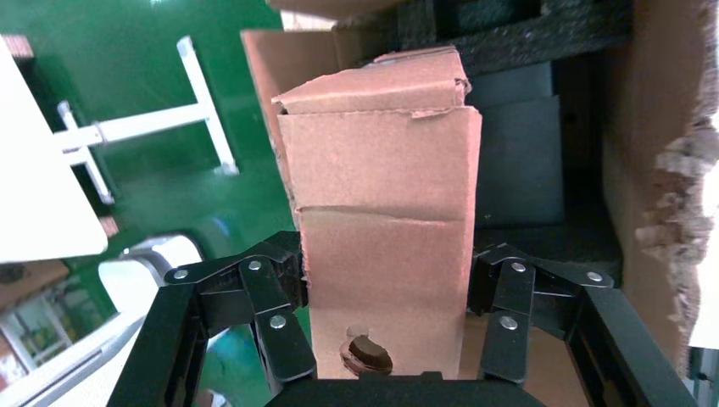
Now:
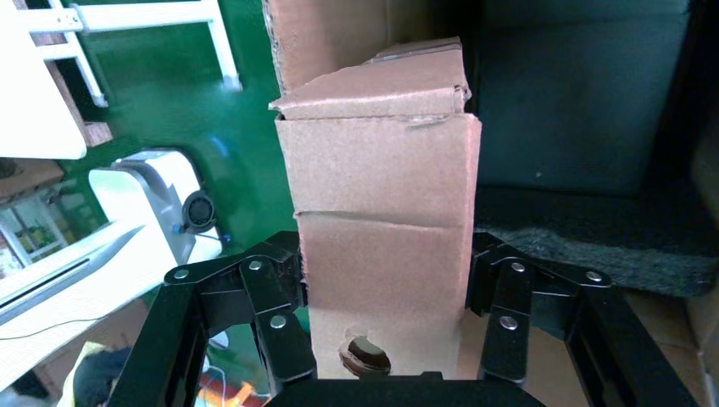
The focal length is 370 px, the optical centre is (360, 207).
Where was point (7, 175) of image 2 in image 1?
[15, 280]
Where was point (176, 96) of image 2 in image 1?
[179, 185]
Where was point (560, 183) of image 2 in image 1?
[506, 220]
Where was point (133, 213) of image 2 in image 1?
[142, 299]
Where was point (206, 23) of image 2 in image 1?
[203, 121]
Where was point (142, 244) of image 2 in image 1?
hidden
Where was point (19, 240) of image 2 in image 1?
[23, 344]
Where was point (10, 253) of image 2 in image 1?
[14, 360]
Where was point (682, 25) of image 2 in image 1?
[556, 102]
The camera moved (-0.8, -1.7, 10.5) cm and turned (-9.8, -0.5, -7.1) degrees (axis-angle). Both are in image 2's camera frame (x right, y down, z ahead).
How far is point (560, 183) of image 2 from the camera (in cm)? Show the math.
In image 1: (506, 220)
Lens distortion: small
Corrected for the turn = (506, 220) rotated by (9.8, 0.5, 7.1) degrees = (512, 175)
Parallax in x = 512 - 560 = -48 px
Pixels from centre = 512 - 360 = 152 px
Depth = (focal length × move right - pixels from centre × move ahead) / parallax = (370 × (-0.8) - 152 × 10.5) / (-48) = (-296 - 1596) / (-48) = -1892 / (-48) = 39.4 cm
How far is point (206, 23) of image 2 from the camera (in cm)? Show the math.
In image 1: (203, 121)
Lens distortion: small
Corrected for the turn = (203, 121) rotated by (9.8, 0.5, 7.1) degrees = (214, 31)
Parallax in x = 214 - 206 = 8 px, too small to triangulate
Depth by eye ≈ 135.0 cm
